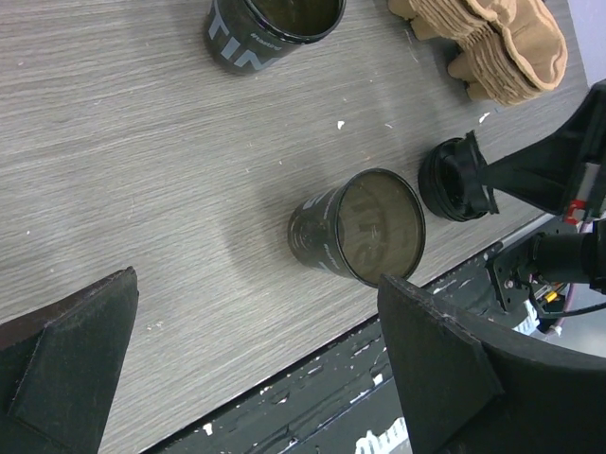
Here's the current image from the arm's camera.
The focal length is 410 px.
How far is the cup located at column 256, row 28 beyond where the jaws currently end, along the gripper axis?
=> approximately 19.7 cm
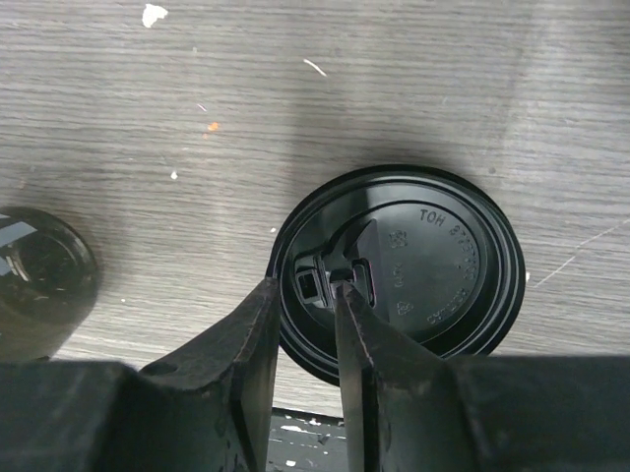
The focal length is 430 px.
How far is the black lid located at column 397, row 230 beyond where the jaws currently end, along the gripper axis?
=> approximately 2.0 cm
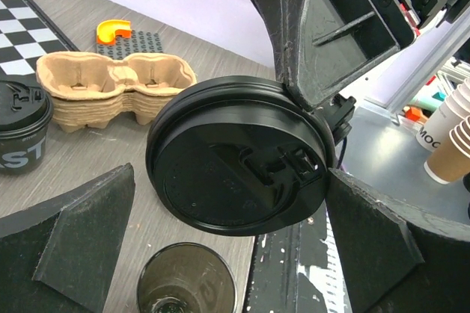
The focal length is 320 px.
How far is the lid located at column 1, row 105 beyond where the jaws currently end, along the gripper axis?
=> approximately 15.7 cm
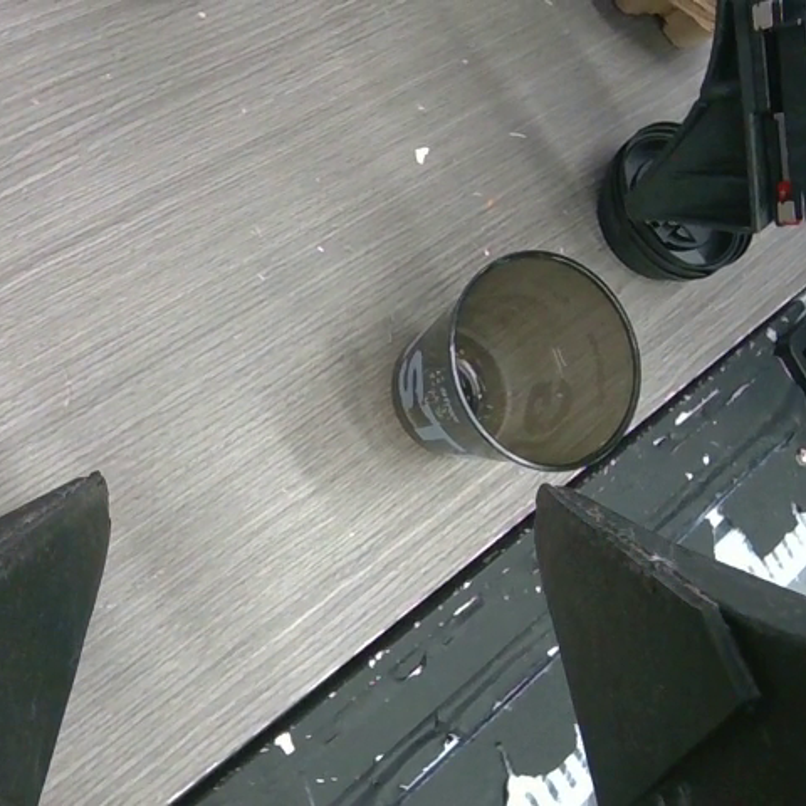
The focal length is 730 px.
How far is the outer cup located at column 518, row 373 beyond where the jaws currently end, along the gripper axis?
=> approximately 16.1 cm
